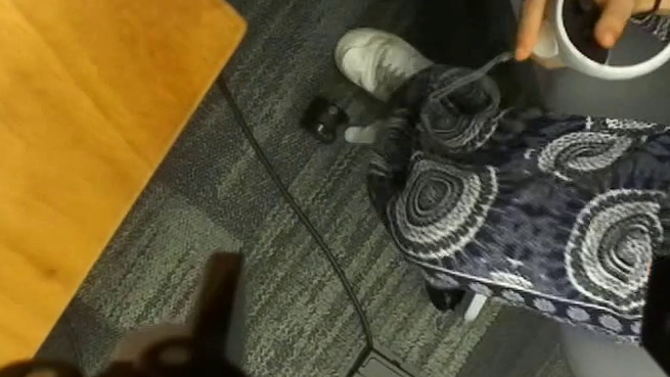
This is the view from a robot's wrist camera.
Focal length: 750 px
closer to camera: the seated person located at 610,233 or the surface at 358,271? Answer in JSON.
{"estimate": "seated person located at 610,233"}
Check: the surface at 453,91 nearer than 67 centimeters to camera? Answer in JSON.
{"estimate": false}
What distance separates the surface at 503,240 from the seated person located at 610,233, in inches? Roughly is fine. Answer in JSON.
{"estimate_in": 4}
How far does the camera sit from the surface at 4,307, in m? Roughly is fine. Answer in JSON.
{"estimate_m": 0.21}
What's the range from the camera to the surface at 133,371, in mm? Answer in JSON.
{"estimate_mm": 113}
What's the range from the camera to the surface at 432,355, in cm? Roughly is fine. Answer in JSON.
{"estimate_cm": 138}
